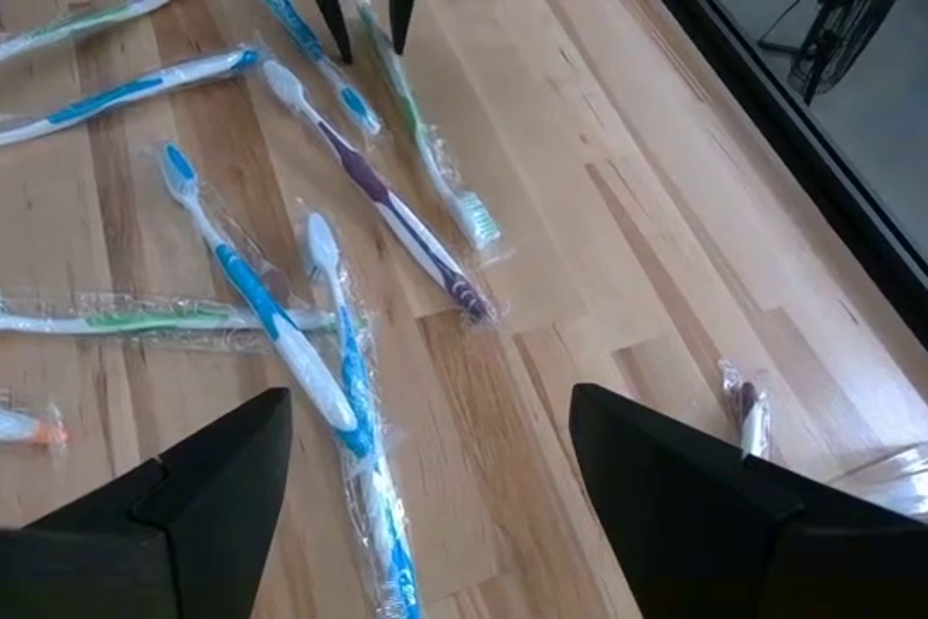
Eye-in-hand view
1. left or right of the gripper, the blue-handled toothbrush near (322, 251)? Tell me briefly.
Left!
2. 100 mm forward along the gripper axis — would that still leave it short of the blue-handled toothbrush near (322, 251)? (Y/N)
Y
